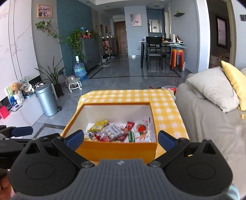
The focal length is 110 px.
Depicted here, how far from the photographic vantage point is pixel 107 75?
2.638 metres

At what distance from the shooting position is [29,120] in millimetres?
1141

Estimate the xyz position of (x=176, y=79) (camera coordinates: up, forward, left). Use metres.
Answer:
(0.511, 2.145, -1.125)

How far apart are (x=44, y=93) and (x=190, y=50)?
9.655 feet

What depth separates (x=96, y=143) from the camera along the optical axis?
0.304m

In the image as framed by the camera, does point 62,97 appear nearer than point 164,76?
Yes

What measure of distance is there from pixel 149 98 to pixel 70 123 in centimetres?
49.0

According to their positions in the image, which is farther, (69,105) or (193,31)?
(193,31)

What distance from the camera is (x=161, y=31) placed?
4110 mm

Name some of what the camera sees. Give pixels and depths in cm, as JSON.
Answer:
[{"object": "orange cardboard box", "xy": [116, 150], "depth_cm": 31.0}, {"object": "yellow checked tablecloth", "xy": [166, 107], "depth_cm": 60.7}, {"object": "wrapped snack packets", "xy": [118, 132], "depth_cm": 43.2}]

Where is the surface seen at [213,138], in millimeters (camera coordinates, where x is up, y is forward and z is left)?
(-170, 411, -447)

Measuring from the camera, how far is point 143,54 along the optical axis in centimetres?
312.0

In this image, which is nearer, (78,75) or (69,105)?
(69,105)

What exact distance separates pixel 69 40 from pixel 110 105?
243.9 cm

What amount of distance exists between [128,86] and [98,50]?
2249mm

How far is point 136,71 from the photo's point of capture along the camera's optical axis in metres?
2.709

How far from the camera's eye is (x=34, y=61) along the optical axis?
1385mm

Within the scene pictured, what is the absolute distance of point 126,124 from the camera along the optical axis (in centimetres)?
52.1
